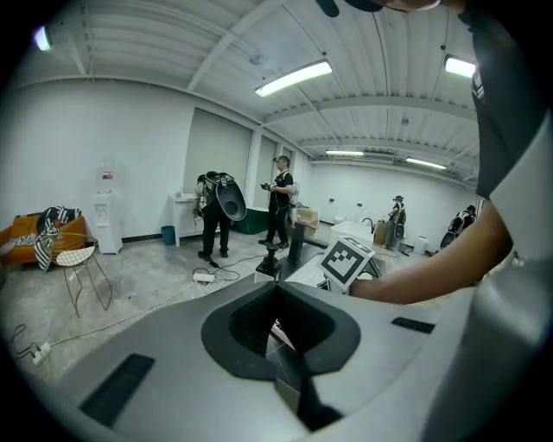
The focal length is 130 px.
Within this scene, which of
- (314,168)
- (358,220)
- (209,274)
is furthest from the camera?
(314,168)

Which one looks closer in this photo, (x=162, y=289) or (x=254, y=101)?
(x=162, y=289)

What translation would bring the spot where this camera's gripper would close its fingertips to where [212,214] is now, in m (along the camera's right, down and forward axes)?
(-0.744, -0.112, 1.379)

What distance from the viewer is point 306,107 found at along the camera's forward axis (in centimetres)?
205.9

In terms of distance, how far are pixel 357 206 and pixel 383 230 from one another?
1.206 m

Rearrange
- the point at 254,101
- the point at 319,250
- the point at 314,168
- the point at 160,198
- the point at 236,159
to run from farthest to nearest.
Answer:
the point at 314,168 > the point at 236,159 > the point at 254,101 > the point at 160,198 > the point at 319,250

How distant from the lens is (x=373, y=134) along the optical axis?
2410mm

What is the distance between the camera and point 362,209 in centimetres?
397.5

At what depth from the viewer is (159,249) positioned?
5.310 feet

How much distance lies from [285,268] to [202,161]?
2.739 m

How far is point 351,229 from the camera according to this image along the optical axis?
2232 millimetres

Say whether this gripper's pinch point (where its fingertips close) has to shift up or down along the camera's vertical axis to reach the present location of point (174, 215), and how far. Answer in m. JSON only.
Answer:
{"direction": "up", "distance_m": 0.116}

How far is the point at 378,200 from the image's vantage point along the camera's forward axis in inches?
141.39

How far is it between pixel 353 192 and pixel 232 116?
4282mm

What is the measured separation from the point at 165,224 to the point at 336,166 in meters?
5.298

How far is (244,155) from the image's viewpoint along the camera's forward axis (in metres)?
3.041

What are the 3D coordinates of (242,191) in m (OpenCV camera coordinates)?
(-0.814, -0.725, 3.259)

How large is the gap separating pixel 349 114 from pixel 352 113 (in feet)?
0.206

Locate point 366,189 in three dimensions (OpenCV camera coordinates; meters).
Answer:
(3.112, -1.007, 3.796)

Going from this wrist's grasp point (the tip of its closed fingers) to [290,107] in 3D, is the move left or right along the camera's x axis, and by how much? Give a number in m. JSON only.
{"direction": "right", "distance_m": 0.344}

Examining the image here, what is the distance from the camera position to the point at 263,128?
305.7cm

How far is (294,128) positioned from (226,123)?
5.898ft

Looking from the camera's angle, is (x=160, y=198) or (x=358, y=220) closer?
(x=160, y=198)

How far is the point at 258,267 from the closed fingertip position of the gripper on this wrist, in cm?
29.4

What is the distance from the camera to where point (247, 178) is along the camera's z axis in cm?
320.7

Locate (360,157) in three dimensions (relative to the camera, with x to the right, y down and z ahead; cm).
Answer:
(281.8, -201.8, 356.2)
